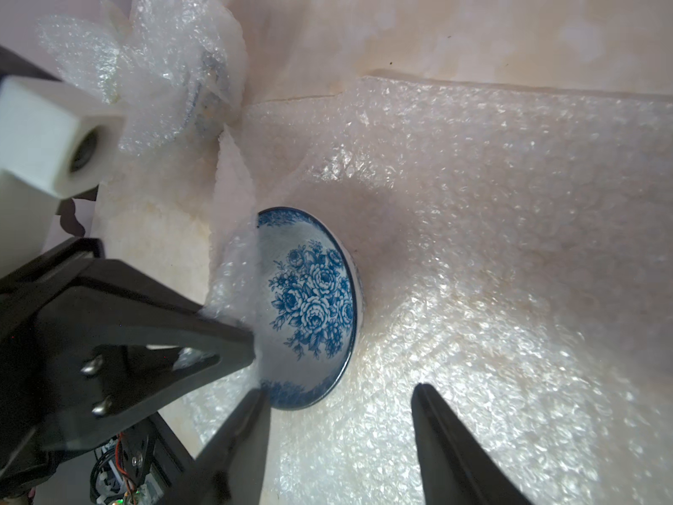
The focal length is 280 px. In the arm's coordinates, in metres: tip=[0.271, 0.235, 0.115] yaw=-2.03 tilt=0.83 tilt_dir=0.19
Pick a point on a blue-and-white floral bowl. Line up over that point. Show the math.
Blue-and-white floral bowl: at (314, 301)
Spot straight below the gripper: (434, 355)
Offset right in the picture ≈ -0.071 m
Offset up in the picture ≈ 0.032 m
Picture right, in the arm's axes = (cos(yaw), sin(yaw)) = (cos(-2.03), sin(-2.03)) = (-0.443, -0.896)
Picture up, in the arm's axes = (-sin(yaw), cos(yaw)) = (0.896, -0.443)
Move = offset right × picture right + offset up × picture up = -0.071 × (-0.443, -0.896) + 0.032 × (0.896, -0.443) = (0.060, 0.049) m
Goal = tip + move = (0.271, 0.235) + (0.060, 0.049) = (0.331, 0.284) m
Distance to move = √(0.060² + 0.049²) = 0.077 m
Lined up before the move (within 0.02 m)? 0.077 ≥ 0.02, so no
